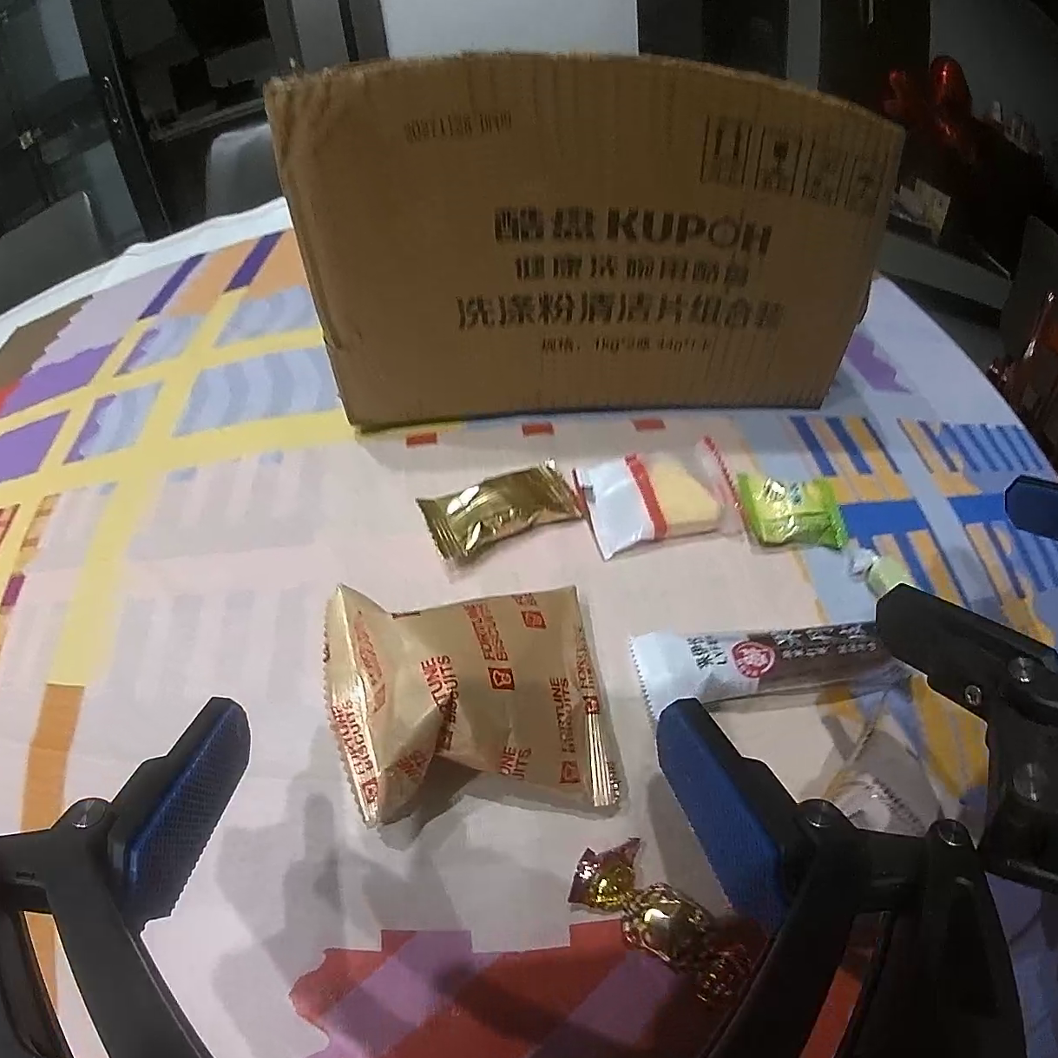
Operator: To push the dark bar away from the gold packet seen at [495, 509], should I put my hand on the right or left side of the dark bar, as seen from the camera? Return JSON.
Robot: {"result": "left"}
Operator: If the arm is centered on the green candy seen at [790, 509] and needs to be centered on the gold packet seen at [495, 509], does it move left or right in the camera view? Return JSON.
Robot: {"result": "left"}
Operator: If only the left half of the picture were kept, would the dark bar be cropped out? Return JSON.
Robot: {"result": "yes"}
